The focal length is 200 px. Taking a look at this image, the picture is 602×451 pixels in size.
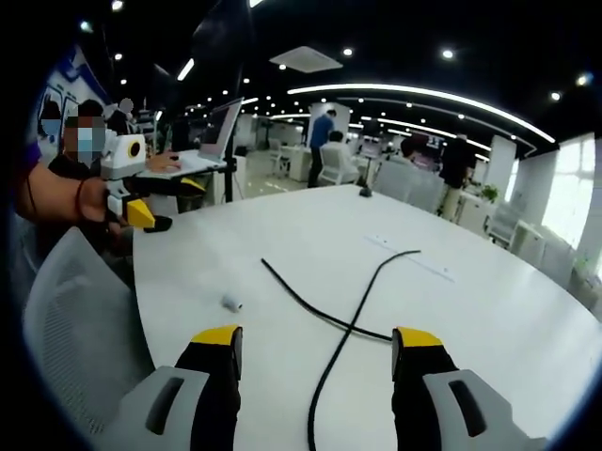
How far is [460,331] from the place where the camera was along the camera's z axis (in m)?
0.267

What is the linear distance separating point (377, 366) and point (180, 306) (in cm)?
31.3

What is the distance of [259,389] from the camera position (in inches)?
6.96

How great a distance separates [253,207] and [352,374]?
1.977 feet

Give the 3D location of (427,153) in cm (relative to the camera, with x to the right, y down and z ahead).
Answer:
(200.3, -141.1, 279.5)

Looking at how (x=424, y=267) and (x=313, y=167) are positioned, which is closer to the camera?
(x=424, y=267)

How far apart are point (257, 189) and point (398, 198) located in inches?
114.61

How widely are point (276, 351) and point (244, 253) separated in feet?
0.817

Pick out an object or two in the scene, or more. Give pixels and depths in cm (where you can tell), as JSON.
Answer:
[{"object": "cable", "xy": [341, 344]}, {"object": "gland", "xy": [232, 302], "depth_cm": 29.3}]

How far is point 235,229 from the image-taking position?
0.518 m

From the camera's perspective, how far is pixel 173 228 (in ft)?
1.545

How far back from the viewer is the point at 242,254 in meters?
0.422

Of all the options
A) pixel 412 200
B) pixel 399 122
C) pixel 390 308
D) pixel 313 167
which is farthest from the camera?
pixel 399 122

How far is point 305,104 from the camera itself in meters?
5.301

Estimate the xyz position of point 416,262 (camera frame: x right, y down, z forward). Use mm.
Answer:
(282, 72, 478)

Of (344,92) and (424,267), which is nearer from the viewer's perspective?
(424,267)

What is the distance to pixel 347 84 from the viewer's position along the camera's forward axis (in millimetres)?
3531

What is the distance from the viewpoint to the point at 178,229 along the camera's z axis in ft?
1.549
